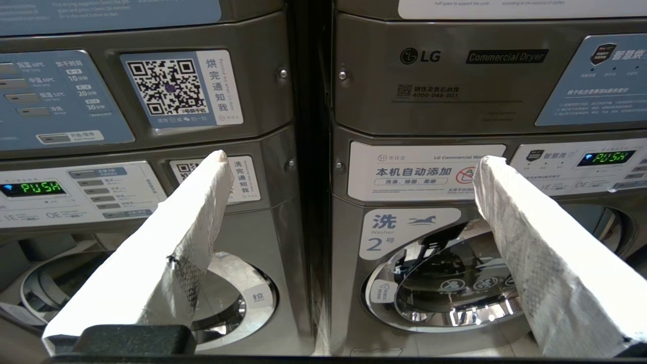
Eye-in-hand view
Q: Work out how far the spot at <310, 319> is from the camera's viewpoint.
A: The depth is 88.5 centimetres.
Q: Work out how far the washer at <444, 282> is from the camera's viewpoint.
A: The depth is 72.0 centimetres.
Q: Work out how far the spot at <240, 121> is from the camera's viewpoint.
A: The depth is 36.2 centimetres.
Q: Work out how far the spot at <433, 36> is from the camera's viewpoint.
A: The depth is 29.5 centimetres.
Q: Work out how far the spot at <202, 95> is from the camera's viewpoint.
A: The depth is 33.3 centimetres.
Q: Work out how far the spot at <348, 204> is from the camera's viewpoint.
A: The depth is 49.4 centimetres.
